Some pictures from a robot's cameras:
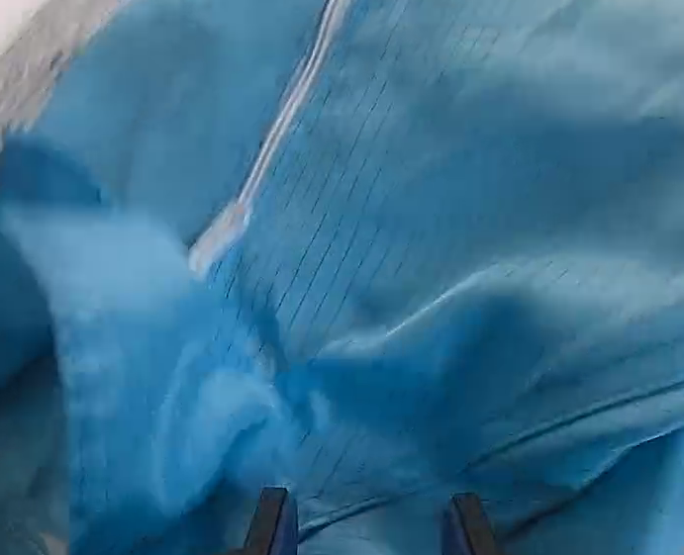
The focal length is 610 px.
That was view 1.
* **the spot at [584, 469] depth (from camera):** 4.6 inches
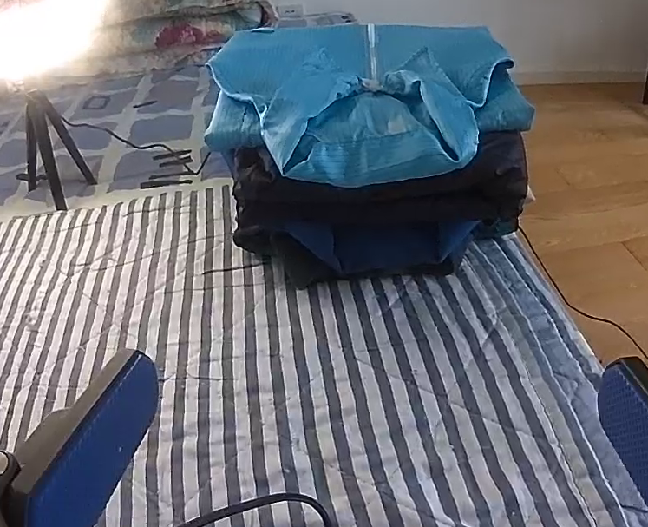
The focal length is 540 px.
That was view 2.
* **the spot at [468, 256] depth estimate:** 22.4 inches
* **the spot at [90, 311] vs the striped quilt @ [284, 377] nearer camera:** the striped quilt @ [284, 377]
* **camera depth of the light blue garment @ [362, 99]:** 18.8 inches
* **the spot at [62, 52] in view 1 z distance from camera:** 17.7 inches
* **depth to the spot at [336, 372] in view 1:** 5.8 inches
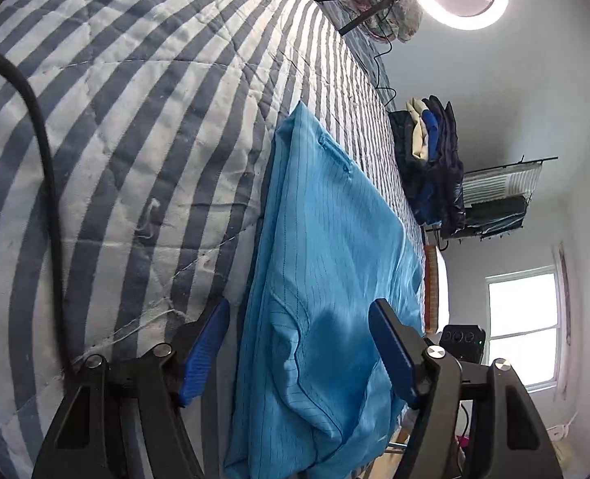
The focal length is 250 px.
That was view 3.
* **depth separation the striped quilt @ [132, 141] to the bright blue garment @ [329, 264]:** 3.0 inches
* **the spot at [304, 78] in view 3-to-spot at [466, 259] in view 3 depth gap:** 108.8 inches
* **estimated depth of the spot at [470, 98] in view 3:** 54.9 inches
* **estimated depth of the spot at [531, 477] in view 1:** 4.8 inches
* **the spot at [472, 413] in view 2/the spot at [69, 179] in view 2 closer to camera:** the spot at [472, 413] in view 2
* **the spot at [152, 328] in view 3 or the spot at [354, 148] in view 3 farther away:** the spot at [354, 148] in view 3
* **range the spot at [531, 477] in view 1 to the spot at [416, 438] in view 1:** 1.1 inches
